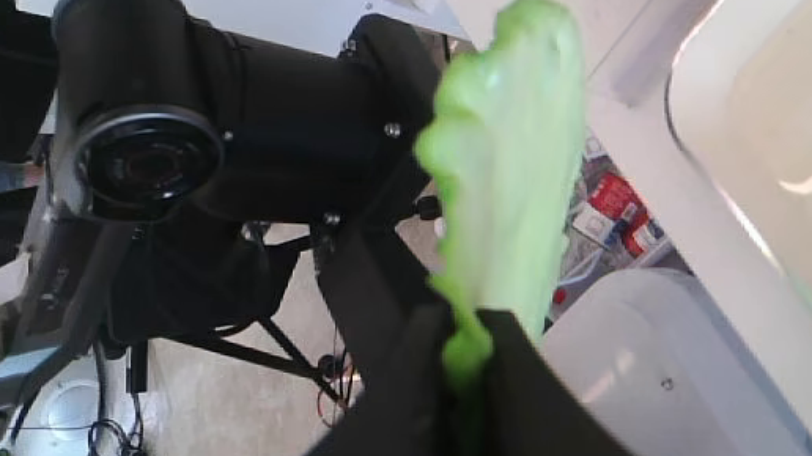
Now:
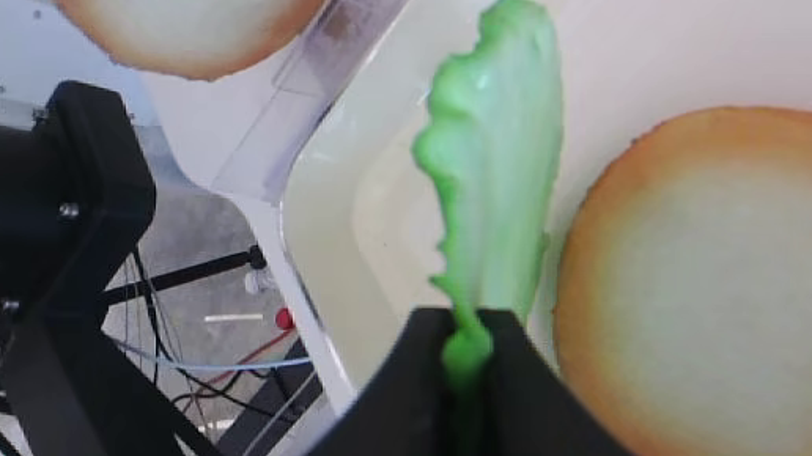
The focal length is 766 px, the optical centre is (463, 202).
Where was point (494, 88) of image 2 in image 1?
moved
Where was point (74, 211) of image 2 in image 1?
[397, 131]
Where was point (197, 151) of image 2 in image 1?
hidden
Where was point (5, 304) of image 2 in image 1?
[328, 218]
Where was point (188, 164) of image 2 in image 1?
hidden
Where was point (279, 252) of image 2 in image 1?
[629, 151]
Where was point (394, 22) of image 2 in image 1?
out of view
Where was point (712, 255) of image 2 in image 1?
out of view
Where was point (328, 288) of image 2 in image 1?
[722, 173]
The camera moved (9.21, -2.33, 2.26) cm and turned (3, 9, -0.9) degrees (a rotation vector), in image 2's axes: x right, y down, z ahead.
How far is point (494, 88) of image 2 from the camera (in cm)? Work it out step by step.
In image 1: it moved, so can't triangulate
Depth ≈ 12.0 cm
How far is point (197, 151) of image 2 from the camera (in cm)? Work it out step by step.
In image 1: hidden, so can't triangulate
Depth ≈ 35.5 cm
